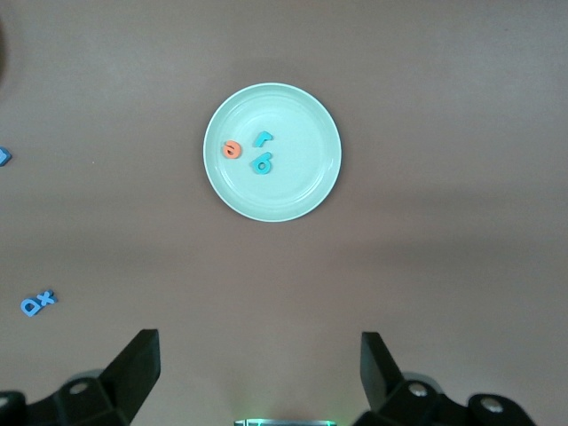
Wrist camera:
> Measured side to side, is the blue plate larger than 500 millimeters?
No.
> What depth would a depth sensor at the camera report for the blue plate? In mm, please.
516 millimeters.
